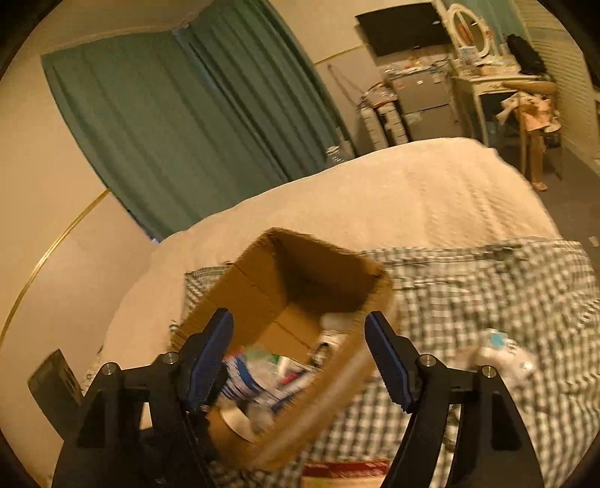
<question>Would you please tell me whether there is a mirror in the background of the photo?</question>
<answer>Yes, there is an oval mirror in the background.</answer>
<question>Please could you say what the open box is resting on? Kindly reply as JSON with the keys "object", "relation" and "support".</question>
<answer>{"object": "open box", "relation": "on", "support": "checked cloth"}</answer>
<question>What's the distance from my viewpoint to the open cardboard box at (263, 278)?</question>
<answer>39.4cm</answer>
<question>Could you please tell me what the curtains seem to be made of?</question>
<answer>The curtains seem to be made of fabric.</answer>
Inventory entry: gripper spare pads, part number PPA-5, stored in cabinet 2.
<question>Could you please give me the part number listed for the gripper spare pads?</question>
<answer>The part number listed for the gripper spare pads is PPA-5.</answer>
